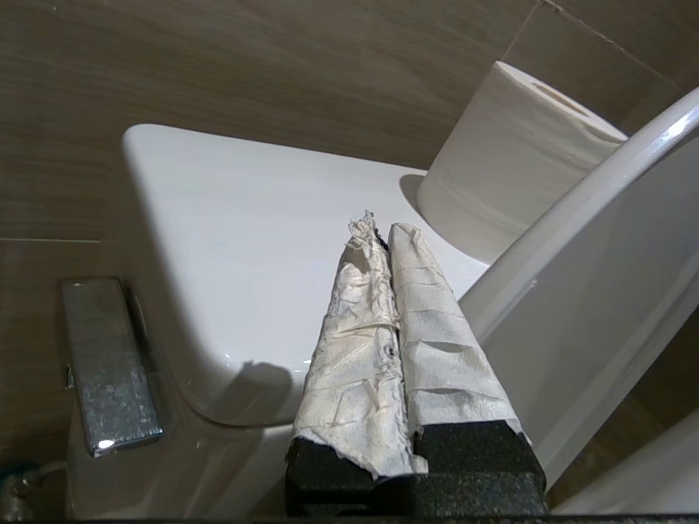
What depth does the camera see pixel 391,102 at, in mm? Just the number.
469
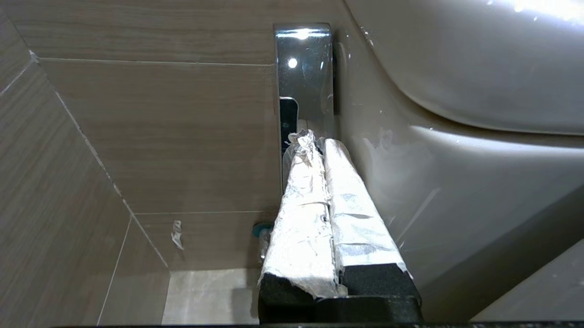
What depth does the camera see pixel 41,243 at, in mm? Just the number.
376
